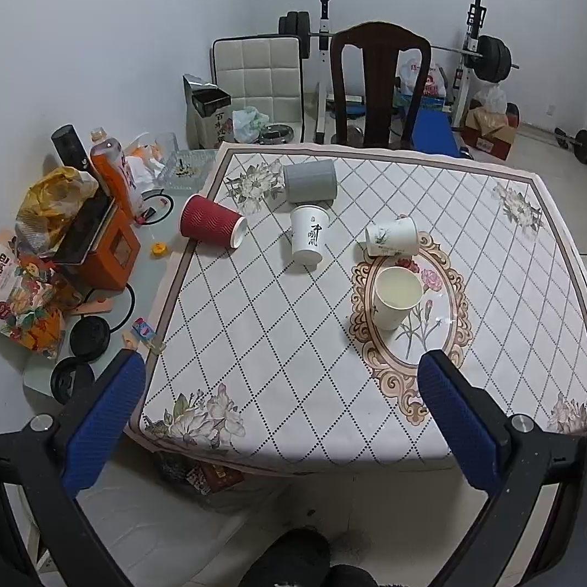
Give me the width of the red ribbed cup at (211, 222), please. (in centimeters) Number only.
7.5
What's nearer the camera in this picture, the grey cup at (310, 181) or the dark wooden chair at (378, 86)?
grey cup
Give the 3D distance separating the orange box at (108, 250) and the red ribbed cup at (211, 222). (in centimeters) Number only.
19.5
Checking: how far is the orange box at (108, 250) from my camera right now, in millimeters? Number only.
537
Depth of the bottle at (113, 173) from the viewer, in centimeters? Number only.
60.3
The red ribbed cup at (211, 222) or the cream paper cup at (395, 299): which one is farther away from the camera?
red ribbed cup
